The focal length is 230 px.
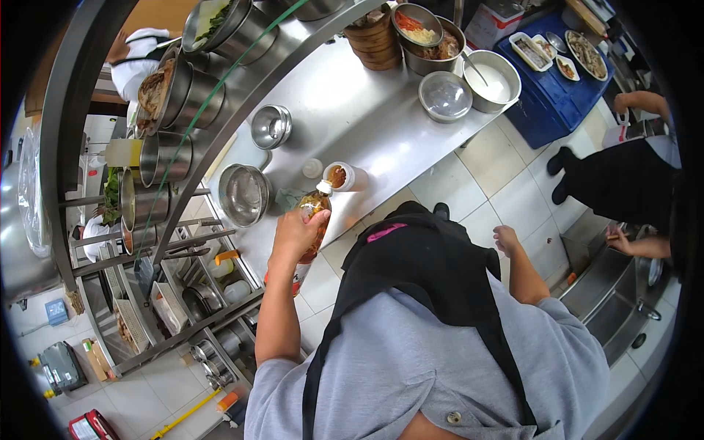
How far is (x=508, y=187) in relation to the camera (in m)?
1.183

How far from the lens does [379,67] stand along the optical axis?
23.10 inches

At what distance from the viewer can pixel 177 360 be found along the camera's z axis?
3.344 ft

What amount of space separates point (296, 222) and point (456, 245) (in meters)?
0.304

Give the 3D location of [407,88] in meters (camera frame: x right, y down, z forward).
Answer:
(0.199, -0.430, 0.589)

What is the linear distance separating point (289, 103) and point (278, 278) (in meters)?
0.626

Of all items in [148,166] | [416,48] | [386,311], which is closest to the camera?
[386,311]

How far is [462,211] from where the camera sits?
4.253 feet

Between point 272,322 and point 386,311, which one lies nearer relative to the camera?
point 386,311

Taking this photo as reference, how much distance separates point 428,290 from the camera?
0.868 ft

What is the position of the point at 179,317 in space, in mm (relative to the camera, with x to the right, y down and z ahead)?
(-963, 535, 981)

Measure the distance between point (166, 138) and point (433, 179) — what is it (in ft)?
4.476

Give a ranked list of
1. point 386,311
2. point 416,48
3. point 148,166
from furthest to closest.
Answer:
point 416,48 > point 148,166 > point 386,311

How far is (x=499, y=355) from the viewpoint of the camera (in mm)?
153

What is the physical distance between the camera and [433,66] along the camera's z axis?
51.7cm

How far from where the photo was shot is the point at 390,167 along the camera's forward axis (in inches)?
25.56

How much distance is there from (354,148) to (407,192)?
2.645 feet

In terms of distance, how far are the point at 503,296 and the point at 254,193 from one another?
0.790m

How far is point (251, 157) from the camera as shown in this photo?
30.83 inches

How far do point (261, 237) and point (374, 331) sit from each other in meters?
0.669

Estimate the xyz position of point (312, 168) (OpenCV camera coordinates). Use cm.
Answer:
(-9.9, -18.2, 69.3)

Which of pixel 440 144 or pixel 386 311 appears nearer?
pixel 386 311

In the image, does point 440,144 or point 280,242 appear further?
point 440,144
